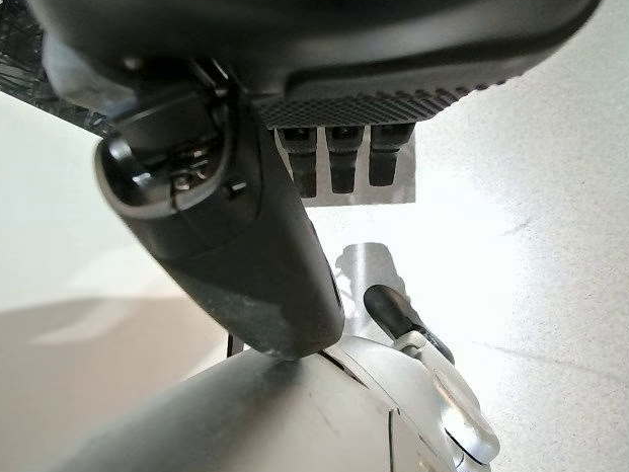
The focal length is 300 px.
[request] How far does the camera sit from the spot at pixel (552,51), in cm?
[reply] The camera is 4.7 centimetres from the spot at pixel (552,51).
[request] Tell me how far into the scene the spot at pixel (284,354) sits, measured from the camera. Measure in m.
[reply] Somewhere near 0.096 metres.
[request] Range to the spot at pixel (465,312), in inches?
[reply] 22.5 inches.
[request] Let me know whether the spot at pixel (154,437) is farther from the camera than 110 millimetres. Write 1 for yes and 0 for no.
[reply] 0
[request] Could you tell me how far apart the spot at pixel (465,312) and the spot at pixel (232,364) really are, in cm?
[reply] It's about 57.3 centimetres.
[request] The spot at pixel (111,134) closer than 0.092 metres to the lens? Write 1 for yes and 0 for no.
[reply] 1
